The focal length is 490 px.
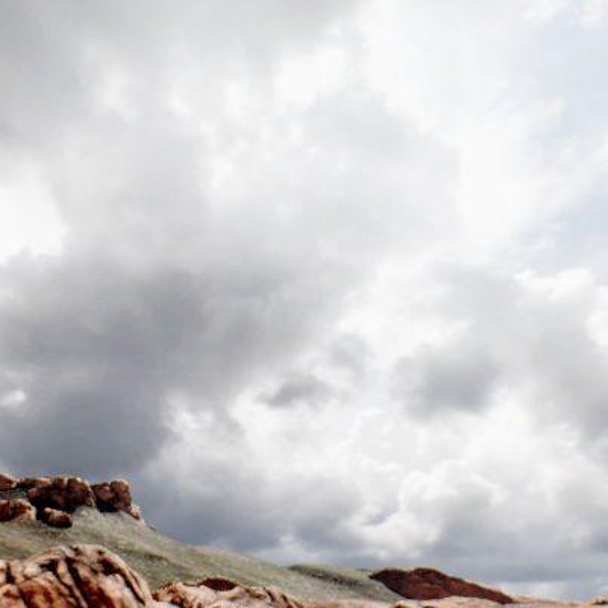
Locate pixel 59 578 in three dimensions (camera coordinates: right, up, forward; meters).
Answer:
(-17.30, -19.34, 31.14)

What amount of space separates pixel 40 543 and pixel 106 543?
1112cm

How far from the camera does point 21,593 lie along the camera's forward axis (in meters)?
28.5

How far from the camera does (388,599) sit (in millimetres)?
79770

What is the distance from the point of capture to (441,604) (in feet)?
163

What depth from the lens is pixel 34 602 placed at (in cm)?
2849

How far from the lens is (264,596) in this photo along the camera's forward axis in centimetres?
4015

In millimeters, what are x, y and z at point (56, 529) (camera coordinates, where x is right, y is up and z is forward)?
(-37102, -33741, 66193)

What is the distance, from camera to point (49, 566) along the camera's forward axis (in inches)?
1242

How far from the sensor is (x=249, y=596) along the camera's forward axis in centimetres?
3967

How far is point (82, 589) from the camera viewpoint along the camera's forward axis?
103 ft

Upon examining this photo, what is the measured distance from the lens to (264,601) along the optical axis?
129 feet

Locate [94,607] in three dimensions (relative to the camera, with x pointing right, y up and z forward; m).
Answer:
(-14.45, -20.76, 30.49)

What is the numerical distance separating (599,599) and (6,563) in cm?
6729
